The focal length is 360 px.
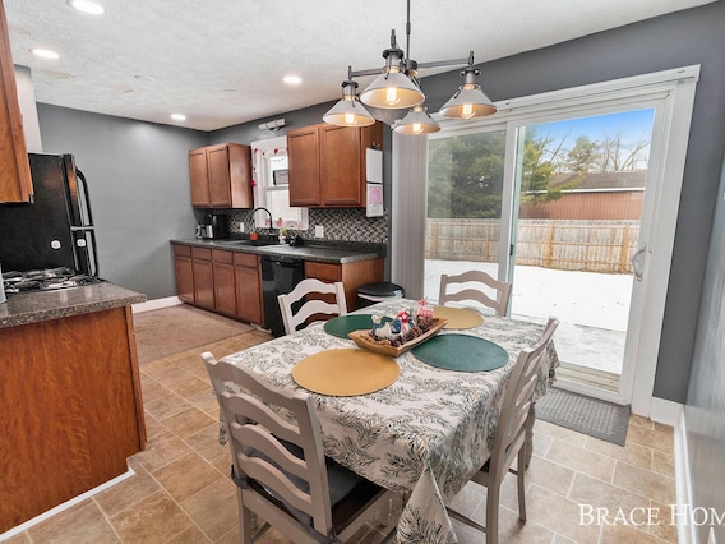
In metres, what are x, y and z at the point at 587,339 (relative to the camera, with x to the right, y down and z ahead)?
(2.22, 0.66, 3.50)

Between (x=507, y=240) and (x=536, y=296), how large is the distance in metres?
1.03

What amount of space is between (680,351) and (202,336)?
413 centimetres

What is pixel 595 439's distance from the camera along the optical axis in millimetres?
2140

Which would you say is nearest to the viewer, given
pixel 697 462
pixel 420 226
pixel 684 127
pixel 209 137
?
pixel 697 462

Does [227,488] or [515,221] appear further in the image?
[515,221]

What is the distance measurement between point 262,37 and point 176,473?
269 cm

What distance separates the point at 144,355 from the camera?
3447 millimetres

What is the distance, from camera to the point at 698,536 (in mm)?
1347

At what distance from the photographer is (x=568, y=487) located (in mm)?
1787

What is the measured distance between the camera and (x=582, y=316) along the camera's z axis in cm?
377

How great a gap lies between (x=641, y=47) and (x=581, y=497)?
8.43ft

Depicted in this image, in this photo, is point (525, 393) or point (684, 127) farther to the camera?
point (684, 127)

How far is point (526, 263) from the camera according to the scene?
3104mm

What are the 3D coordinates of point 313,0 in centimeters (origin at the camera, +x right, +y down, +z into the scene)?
(-27, -148, 196)

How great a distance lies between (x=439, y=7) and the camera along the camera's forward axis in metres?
2.00

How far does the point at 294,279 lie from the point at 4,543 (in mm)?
2470

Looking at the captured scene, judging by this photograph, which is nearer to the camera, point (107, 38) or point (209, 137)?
point (107, 38)

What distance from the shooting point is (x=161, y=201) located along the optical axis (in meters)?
4.99

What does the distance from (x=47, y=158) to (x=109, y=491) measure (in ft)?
7.17

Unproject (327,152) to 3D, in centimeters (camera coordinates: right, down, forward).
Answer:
(-34, -118, 354)

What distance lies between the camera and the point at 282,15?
2.13 meters

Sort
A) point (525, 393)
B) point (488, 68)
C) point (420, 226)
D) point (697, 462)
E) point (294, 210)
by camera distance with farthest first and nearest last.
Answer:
1. point (294, 210)
2. point (420, 226)
3. point (488, 68)
4. point (697, 462)
5. point (525, 393)
